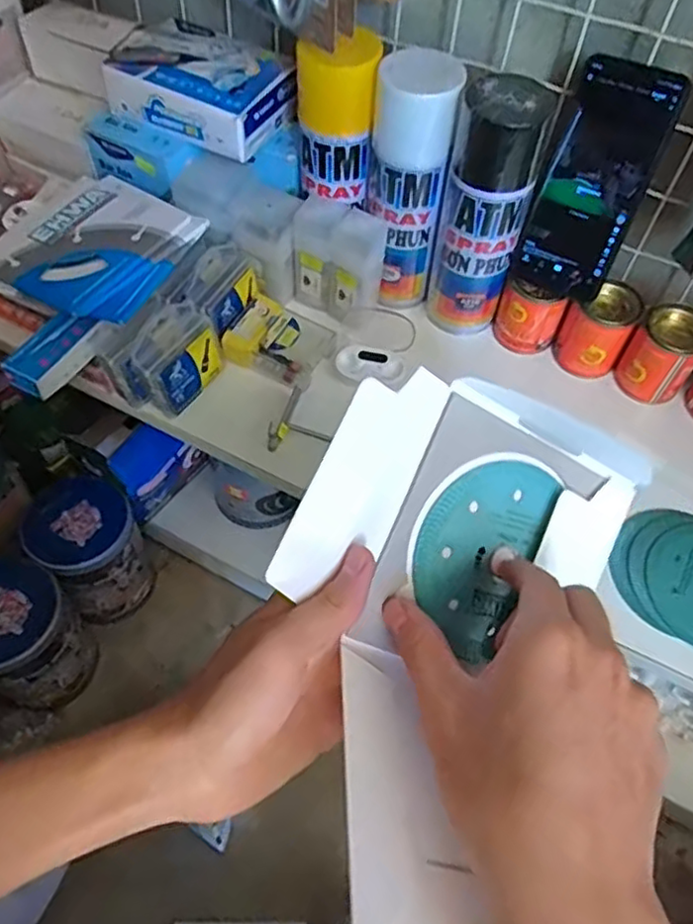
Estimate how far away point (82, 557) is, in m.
0.717
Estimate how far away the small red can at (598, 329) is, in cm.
56.7
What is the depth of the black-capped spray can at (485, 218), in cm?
52.8
